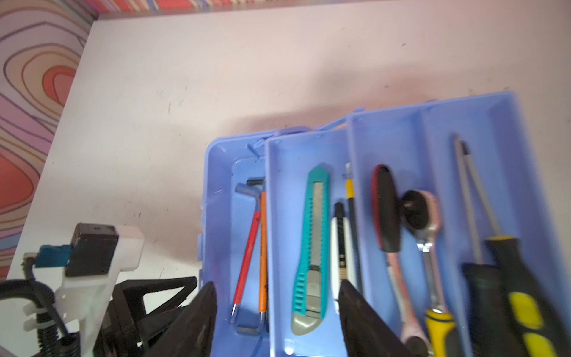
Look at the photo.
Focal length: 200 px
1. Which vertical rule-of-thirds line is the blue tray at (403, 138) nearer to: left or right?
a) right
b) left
a
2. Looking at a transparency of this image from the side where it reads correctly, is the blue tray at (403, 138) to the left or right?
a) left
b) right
b
